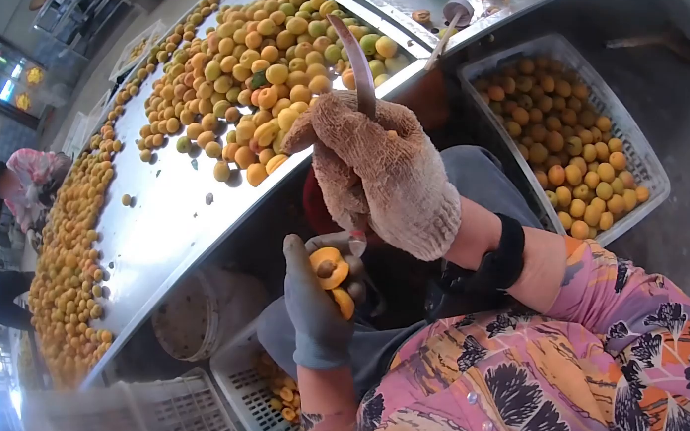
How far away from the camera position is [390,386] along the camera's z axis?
26.4cm

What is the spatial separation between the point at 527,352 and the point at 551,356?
25 mm

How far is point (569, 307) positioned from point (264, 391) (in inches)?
32.98

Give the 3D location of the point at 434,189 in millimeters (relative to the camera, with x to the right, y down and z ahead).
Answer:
(54, -16, 180)

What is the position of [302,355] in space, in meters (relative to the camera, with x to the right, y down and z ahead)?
(-0.044, 0.138, 0.278)

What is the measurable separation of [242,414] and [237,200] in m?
0.544

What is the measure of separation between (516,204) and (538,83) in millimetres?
444

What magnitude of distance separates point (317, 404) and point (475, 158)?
0.398m

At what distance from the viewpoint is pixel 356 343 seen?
1.489 feet

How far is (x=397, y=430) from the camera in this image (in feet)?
0.702

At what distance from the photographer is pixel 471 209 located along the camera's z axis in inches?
7.83

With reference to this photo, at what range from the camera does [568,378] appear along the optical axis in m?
0.137

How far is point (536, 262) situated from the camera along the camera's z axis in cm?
19.1

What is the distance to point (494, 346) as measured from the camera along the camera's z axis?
8.26 inches

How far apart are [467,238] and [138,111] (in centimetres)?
124.8

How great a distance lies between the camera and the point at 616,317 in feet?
0.514

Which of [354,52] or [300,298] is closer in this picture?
[354,52]

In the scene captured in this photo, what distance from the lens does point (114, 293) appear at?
0.768 m

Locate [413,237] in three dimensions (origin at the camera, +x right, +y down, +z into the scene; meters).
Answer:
(0.044, 0.014, 0.194)
